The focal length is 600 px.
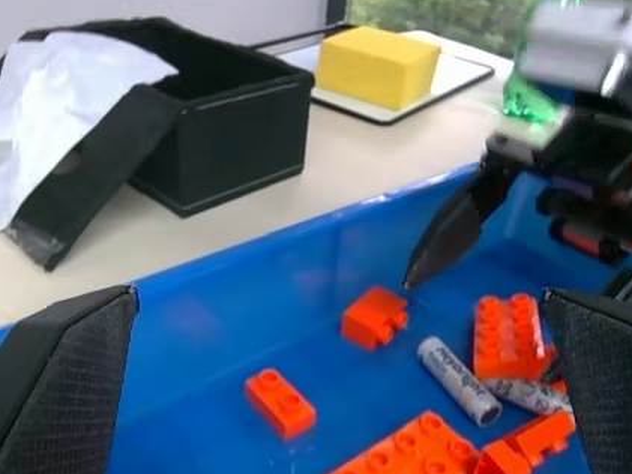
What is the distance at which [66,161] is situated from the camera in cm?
36.0

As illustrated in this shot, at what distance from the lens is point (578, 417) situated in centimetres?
9.2

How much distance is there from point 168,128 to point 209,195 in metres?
0.066

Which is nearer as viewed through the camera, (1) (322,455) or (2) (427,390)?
(1) (322,455)

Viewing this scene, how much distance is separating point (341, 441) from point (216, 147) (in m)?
0.218

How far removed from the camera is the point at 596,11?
0.623 feet

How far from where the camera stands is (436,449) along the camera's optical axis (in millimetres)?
231

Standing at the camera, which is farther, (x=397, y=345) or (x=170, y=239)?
(x=170, y=239)

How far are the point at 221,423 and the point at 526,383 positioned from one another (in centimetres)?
13.9

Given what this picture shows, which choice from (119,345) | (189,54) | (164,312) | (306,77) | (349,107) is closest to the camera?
(119,345)

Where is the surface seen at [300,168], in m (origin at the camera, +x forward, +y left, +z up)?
(0.472, 0.013, 0.054)

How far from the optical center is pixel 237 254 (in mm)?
250

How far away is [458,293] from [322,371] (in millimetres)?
105

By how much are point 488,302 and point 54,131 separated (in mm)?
273

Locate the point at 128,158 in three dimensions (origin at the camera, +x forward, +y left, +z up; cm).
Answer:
(34.7, 11.2, 4.7)

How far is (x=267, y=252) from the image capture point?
0.257 meters

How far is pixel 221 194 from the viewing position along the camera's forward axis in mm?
413

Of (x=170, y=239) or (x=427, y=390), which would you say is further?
(x=170, y=239)

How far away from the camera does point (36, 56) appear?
0.391 metres

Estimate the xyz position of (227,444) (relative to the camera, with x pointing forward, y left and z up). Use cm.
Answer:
(23.7, 3.7, -8.5)

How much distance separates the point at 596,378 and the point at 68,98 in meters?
0.356

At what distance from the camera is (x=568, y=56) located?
194 mm

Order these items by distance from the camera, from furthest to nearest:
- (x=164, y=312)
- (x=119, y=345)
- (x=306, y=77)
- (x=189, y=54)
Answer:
(x=189, y=54) → (x=306, y=77) → (x=164, y=312) → (x=119, y=345)
